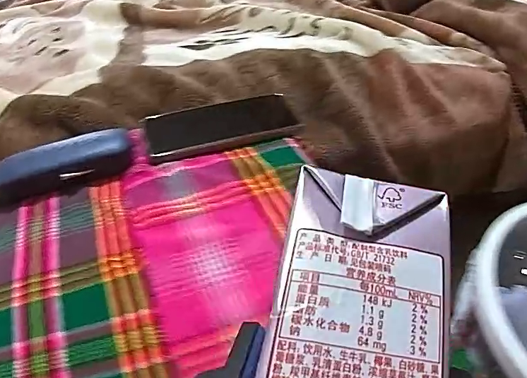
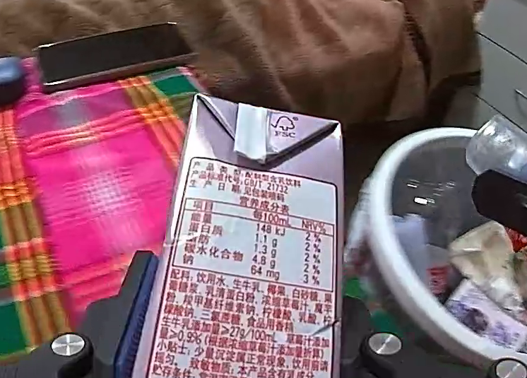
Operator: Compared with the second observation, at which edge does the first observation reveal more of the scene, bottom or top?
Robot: Top.
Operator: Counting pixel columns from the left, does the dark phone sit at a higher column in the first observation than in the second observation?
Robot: Yes.
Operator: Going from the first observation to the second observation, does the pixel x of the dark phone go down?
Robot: Yes.
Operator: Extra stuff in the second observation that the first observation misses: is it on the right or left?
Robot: Right.
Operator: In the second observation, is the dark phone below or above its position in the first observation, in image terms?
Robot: Above.
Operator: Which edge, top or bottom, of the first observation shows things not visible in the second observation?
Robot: Top.
